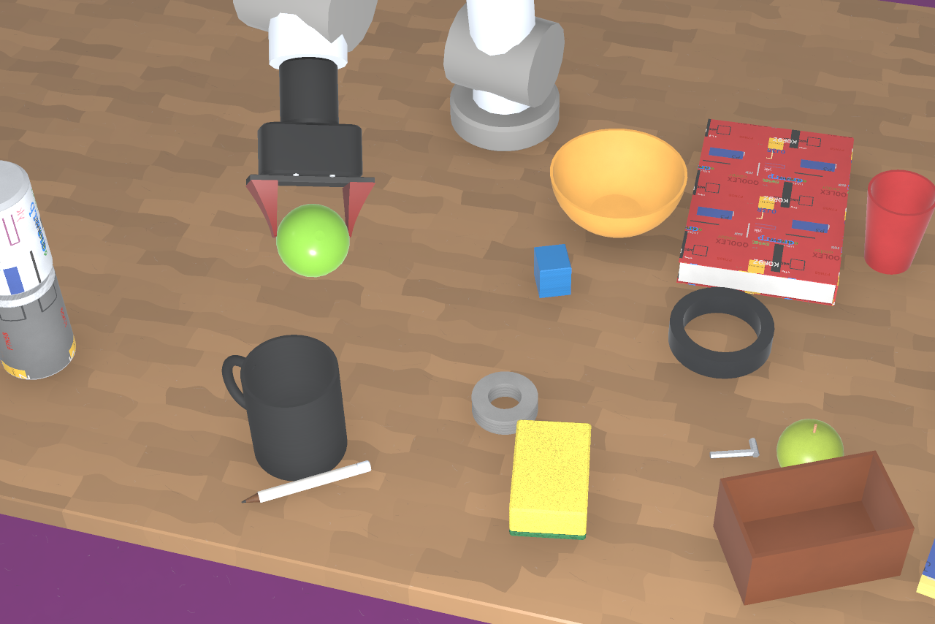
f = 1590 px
depth of the can near x=36, y=332:
151 cm
Euclidean distance the can near x=36, y=332 to the point at x=813, y=496:
74 cm
the point at x=670, y=312 depth value:
160 cm
lens-to-block near x=552, y=270 distance:
159 cm
estimated depth of the book near x=768, y=212:
166 cm
